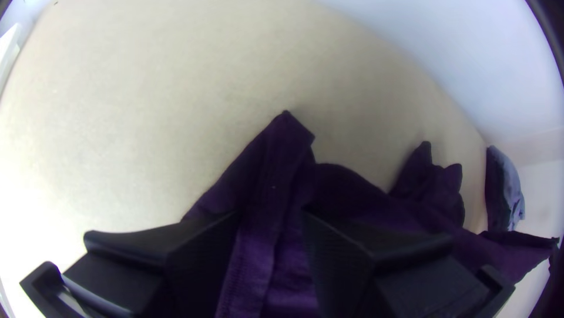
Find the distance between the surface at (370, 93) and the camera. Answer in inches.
5.4 in
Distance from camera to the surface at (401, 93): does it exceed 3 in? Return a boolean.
True
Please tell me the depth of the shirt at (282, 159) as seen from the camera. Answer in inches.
4.2 in
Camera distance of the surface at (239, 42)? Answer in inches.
4.3 in
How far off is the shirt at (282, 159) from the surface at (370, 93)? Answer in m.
0.093 m
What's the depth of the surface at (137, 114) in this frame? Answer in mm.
91 mm
